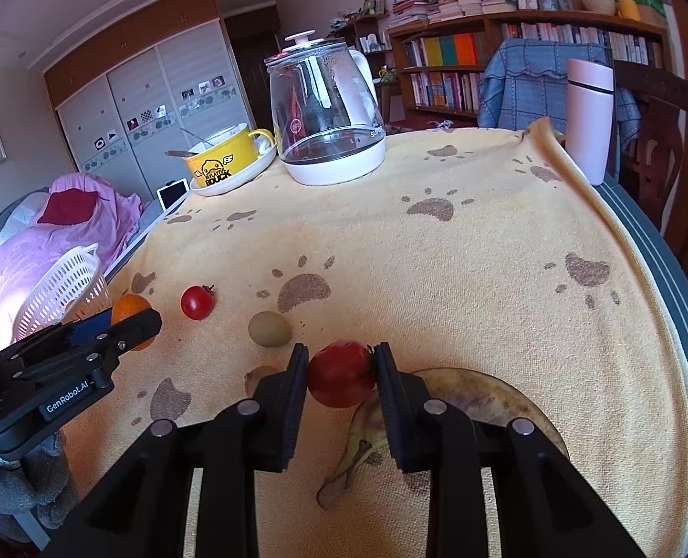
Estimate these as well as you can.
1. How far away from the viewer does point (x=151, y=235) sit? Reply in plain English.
Measured from the camera, point (x=151, y=235) is 38.3 centimetres away.
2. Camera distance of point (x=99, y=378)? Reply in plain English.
Judging by eye, point (x=99, y=378) is 9.2 centimetres from the camera.
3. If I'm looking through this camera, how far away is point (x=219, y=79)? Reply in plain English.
In this image, the depth of point (x=219, y=79) is roughly 264.3 centimetres.
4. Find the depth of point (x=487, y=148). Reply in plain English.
The depth of point (x=487, y=148) is 35.1 centimetres.
